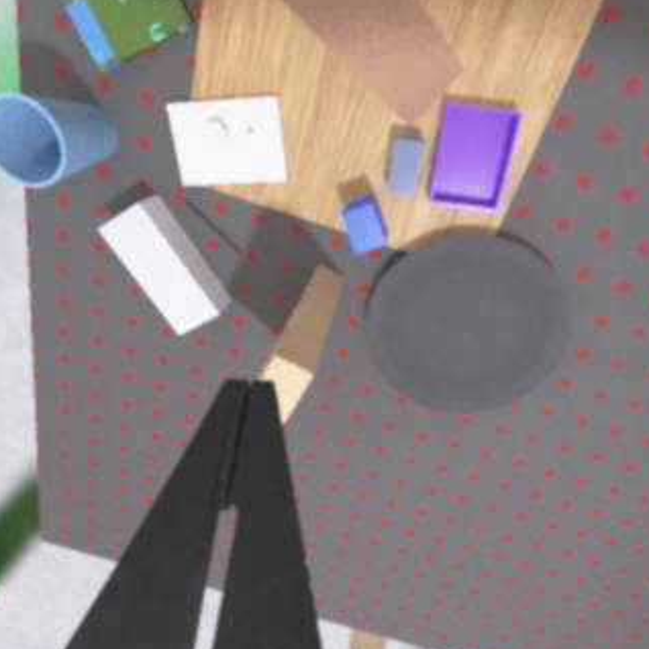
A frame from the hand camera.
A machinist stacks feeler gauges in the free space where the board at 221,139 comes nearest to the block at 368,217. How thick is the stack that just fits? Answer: about 6.0 cm
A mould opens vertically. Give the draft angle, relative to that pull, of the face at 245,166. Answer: about 90 deg
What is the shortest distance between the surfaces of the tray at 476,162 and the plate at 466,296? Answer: about 2.3 cm
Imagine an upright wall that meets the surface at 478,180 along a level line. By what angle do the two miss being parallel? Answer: about 90 deg
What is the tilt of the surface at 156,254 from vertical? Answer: about 90 deg
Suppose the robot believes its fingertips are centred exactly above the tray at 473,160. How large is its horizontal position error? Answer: about 9.7 cm
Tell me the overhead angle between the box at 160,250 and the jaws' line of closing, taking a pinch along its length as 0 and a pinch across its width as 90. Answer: about 60 deg
